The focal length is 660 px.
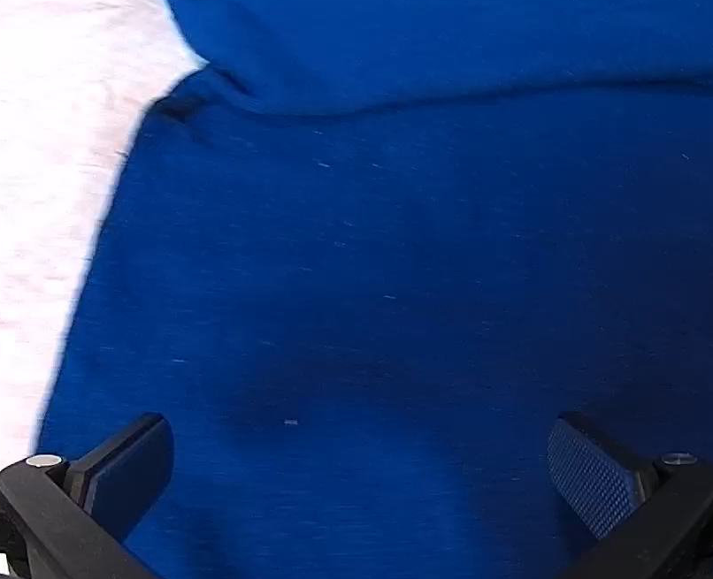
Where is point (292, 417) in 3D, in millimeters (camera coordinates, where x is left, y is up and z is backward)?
(18, -36, -182)

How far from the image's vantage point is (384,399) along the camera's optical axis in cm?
18.3

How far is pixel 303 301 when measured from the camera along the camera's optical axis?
20.4 cm

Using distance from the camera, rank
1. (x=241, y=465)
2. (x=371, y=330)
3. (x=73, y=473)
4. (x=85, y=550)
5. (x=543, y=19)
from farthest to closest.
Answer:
1. (x=543, y=19)
2. (x=371, y=330)
3. (x=241, y=465)
4. (x=73, y=473)
5. (x=85, y=550)

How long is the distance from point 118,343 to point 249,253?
5.2 centimetres

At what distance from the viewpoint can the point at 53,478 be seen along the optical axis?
0.095 m

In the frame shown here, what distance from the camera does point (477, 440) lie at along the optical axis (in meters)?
0.175

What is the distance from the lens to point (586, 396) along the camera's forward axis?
7.22 inches

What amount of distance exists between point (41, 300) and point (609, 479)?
0.622 feet

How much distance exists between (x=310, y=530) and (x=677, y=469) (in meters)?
0.101

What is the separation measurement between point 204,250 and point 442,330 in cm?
8.3

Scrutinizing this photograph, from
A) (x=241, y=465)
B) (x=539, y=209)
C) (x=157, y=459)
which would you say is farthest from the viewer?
(x=539, y=209)

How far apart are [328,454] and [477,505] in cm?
4.2

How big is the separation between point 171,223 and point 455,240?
98mm

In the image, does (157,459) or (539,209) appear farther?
(539,209)

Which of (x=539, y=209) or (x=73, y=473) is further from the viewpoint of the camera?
(x=539, y=209)

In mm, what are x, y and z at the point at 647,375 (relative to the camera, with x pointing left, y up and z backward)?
(-88, -27, -187)

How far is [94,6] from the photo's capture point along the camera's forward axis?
1.050 ft

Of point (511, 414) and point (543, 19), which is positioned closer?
point (511, 414)

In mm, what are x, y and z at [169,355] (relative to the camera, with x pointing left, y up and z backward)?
(57, -20, -195)

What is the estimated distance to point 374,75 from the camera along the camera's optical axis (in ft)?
0.879

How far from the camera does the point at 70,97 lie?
0.901ft

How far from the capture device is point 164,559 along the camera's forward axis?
0.162 metres
